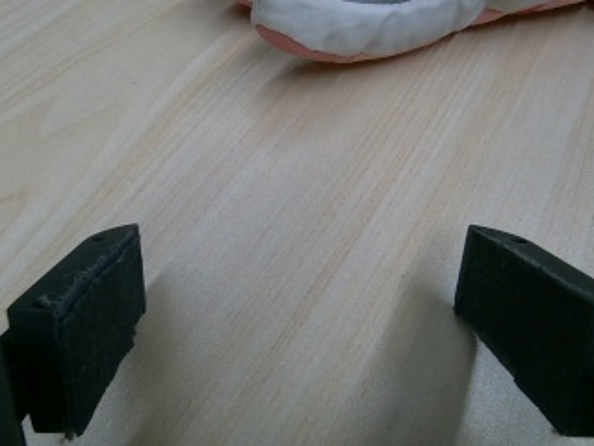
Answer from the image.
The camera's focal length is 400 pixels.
What's the depth to pixel (101,21), in inches? Round it. Tell me briefly.
Pixel (101,21) sits 6 inches from the camera.
What's the depth to pixel (485,253), in inches? Round it. Tell me briefly.
Pixel (485,253) sits 3 inches from the camera.
What's the depth to pixel (400,112), in inches? Round it. Tell me briefly.
Pixel (400,112) sits 5 inches from the camera.
What's the depth to pixel (156,64), in inches? Round it. Tell me briefly.
Pixel (156,64) sits 6 inches from the camera.
What's the depth to pixel (583,257), in inches? Round it. Tell me briefly.
Pixel (583,257) sits 5 inches from the camera.
What's the depth to pixel (210,274), in inches? Round it. Tell me briefly.
Pixel (210,274) sits 4 inches from the camera.
What's the distance to pixel (353,183) from the camera position, in inches? Round it. Tell me briefly.
The camera depth at pixel (353,183) is 5 inches.
